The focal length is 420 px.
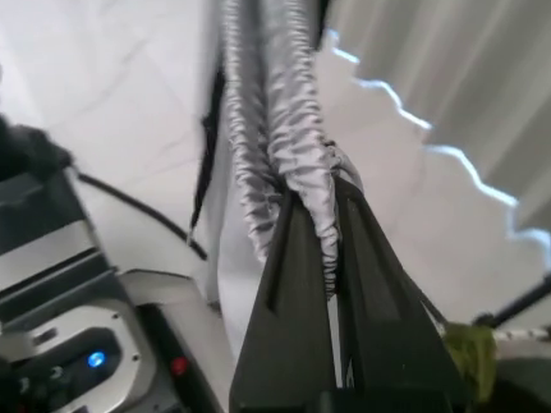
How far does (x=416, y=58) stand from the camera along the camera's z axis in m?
1.453

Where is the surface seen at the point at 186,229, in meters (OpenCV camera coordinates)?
(-0.256, 0.064, 1.182)

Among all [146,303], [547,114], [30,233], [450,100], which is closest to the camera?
[30,233]

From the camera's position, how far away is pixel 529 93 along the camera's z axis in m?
1.154

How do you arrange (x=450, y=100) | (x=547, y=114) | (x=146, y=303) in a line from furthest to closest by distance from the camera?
(x=450, y=100), (x=547, y=114), (x=146, y=303)

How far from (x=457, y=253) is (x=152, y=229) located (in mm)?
904

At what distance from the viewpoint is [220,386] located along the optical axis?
718 mm

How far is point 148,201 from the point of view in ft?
3.996

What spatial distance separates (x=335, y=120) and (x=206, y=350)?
101.9cm

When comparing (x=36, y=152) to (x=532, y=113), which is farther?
(x=532, y=113)

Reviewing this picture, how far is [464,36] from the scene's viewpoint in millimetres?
1265

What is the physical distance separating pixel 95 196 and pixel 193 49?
2.516 feet

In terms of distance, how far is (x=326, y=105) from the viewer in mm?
1549

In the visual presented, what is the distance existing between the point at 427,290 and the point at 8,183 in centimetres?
102.5

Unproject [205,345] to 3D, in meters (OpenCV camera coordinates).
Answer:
(-0.129, 0.254, 0.757)

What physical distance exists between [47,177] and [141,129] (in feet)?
2.671

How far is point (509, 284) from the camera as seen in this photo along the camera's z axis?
1199mm

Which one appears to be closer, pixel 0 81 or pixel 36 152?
pixel 36 152

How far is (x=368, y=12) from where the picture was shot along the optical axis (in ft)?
5.091

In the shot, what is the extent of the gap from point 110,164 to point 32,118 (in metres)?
0.330

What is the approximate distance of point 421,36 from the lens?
1411 mm

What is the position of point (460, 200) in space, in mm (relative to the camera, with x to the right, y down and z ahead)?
(620, -22, 1363)

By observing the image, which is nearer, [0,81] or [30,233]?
[30,233]
